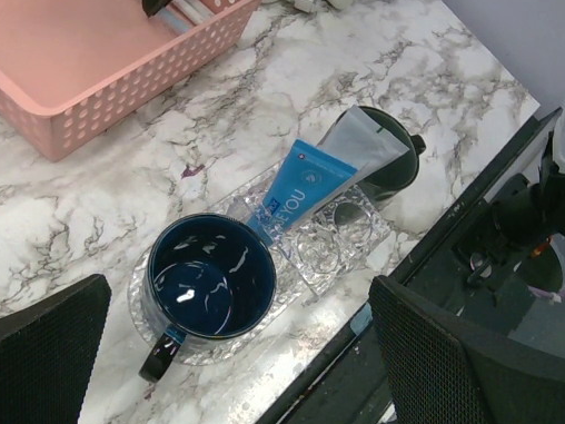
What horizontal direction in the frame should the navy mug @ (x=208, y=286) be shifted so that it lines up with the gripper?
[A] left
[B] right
[B]
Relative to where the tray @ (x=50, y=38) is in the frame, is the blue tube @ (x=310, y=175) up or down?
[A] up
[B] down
[B]
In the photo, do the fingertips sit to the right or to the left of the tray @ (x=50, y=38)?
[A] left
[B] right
[B]
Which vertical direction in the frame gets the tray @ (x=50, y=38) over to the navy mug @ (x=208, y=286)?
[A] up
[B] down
[B]
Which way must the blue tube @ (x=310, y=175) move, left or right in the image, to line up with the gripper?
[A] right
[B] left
[B]
